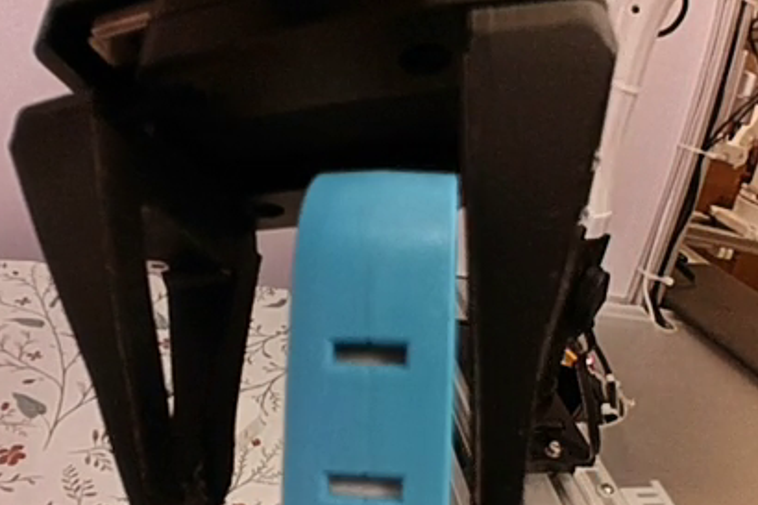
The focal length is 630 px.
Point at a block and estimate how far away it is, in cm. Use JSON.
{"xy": [372, 418], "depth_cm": 5.9}
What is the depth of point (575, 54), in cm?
7.3
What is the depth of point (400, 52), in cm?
8.9
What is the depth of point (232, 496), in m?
0.339
